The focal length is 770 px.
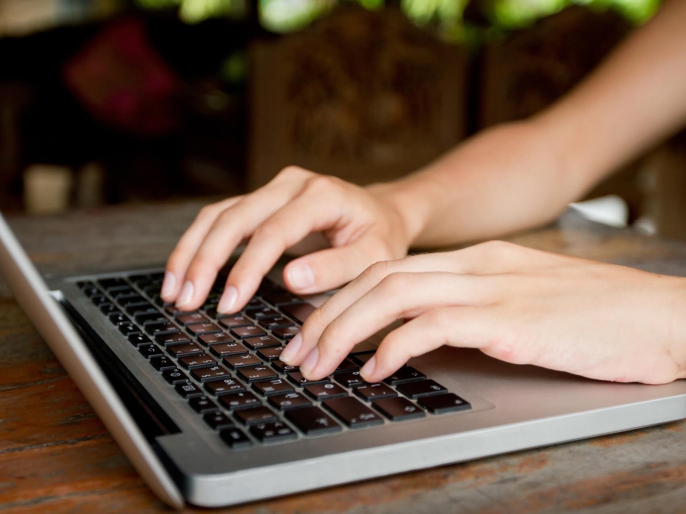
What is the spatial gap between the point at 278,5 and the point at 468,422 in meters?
6.95

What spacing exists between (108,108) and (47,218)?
2.70m

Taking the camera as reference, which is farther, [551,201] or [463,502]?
[551,201]

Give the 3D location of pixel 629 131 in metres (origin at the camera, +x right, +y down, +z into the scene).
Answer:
(0.38, -0.17, 1.02)

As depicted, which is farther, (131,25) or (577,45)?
(131,25)

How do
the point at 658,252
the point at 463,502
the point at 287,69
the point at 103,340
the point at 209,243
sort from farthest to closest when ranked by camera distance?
the point at 287,69 → the point at 658,252 → the point at 209,243 → the point at 103,340 → the point at 463,502

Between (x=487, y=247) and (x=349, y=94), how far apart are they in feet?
6.25

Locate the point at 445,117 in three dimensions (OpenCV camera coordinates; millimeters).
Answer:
(337, -461, 2560)

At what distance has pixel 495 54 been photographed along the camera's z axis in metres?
2.43

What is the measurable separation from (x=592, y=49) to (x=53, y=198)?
7.02 feet

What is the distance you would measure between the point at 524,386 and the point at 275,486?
0.18m

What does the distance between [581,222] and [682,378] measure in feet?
2.00

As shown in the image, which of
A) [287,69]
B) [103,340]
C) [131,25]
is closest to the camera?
[103,340]

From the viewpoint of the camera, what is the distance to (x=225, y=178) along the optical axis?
359 centimetres

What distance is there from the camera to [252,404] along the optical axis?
17.8 inches

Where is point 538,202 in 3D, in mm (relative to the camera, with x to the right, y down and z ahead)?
(250, -70, 993)

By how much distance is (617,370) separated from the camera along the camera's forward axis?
499 millimetres

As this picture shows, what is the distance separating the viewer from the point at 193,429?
42 centimetres

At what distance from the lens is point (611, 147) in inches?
40.5

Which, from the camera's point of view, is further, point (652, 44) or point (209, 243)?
point (652, 44)

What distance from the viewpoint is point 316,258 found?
696 mm

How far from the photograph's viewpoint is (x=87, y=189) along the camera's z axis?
344 cm

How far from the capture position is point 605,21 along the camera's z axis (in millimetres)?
2425
